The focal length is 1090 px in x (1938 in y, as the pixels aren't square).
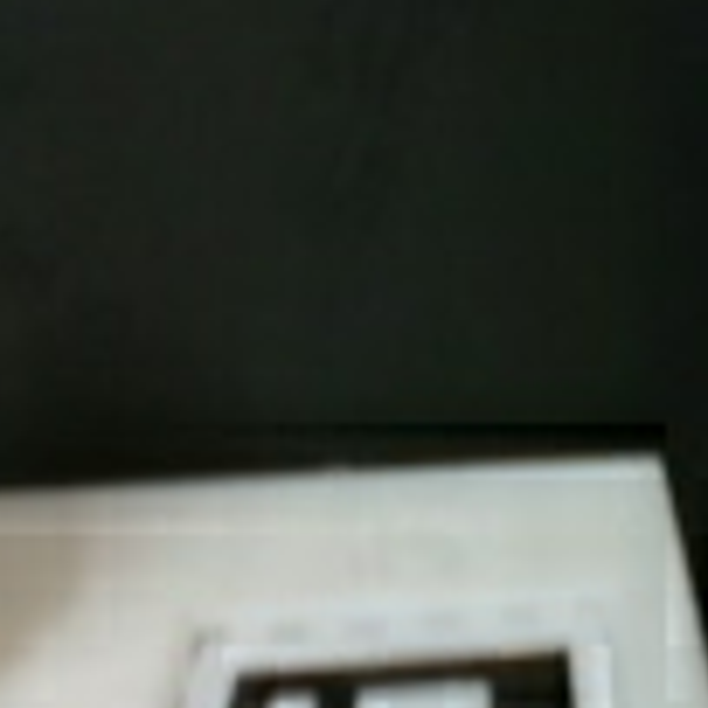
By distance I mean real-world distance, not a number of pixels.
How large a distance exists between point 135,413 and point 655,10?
0.042 metres

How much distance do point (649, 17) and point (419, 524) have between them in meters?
0.026

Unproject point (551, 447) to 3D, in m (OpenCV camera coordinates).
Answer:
(0.015, 0.004, 0.083)

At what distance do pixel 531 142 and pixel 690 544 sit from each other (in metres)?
0.022

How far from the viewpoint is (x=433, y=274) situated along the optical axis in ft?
0.266

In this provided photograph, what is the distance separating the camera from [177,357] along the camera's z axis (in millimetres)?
84

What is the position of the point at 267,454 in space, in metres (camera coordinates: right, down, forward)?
(-0.007, 0.004, 0.085)

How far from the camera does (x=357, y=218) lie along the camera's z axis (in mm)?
81

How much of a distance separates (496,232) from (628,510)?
15mm

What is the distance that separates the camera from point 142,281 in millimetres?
84

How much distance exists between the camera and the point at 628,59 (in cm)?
7.7

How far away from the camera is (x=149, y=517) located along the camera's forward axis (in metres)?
0.083

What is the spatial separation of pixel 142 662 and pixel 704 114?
0.044 m

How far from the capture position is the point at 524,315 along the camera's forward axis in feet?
0.265

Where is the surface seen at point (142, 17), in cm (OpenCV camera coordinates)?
(-1.4, -1.3, 8.0)

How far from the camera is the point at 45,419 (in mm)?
87

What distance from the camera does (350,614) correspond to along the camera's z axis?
7.4 centimetres
